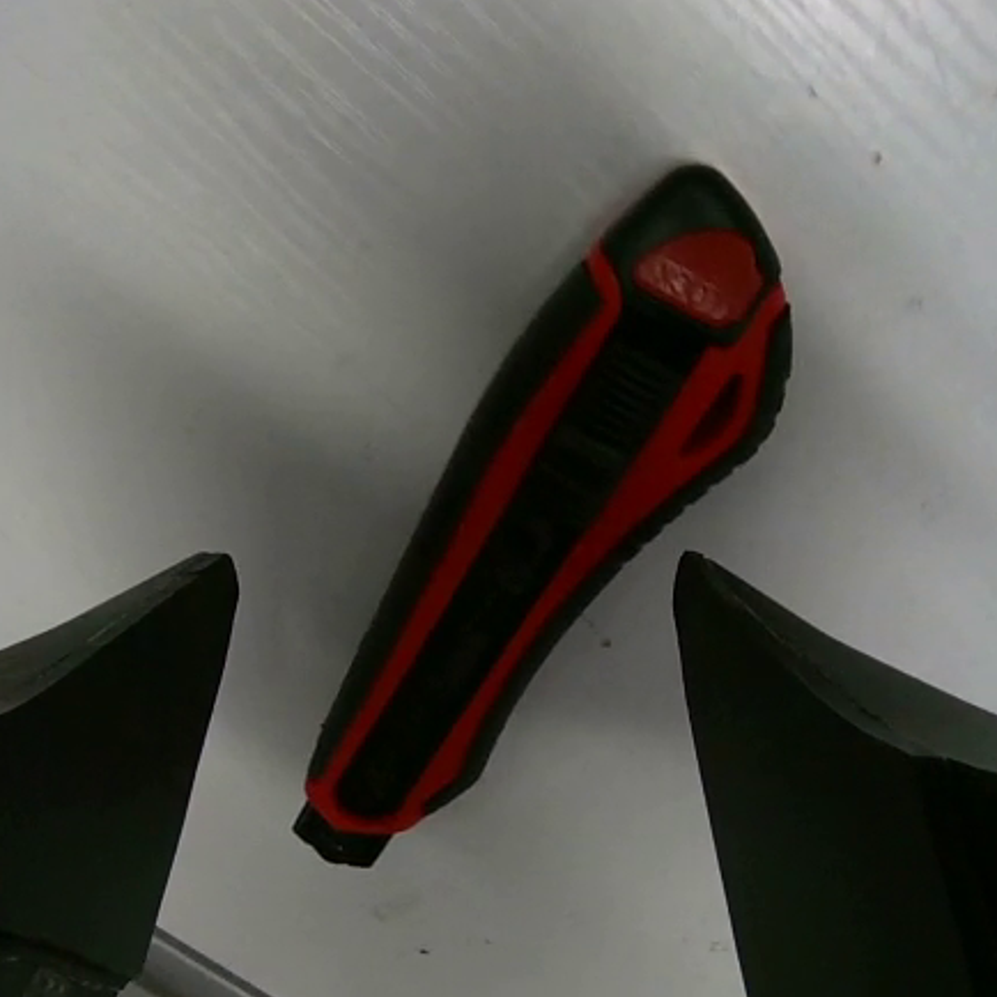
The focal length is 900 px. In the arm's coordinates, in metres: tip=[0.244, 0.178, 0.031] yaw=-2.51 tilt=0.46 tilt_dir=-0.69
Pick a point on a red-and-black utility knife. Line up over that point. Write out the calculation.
Red-and-black utility knife: at (559, 513)
Where the gripper would land: (453, 574)
Gap right in the image ≈ 0.017 m
Gap up in the image ≈ 0.013 m
Image right, in the arm's axes = (cos(yaw), sin(yaw)) = (cos(-2.51), sin(-2.51)) = (-0.807, -0.590)
Image up, in the arm's axes = (-sin(yaw), cos(yaw)) = (0.590, -0.807)
Move = gap right * image right + gap up * image up = 0.017 * (-0.807, -0.590) + 0.013 * (0.590, -0.807) = (-0.006, -0.021) m
Target = tip + move = (0.244, 0.178) + (-0.006, -0.021) = (0.238, 0.157) m
Length of the move = sqrt((-0.006)^2 + (-0.021)^2) = 0.022 m
Already lined up (within 0.02 m)? 0.022 >= 0.02, so no
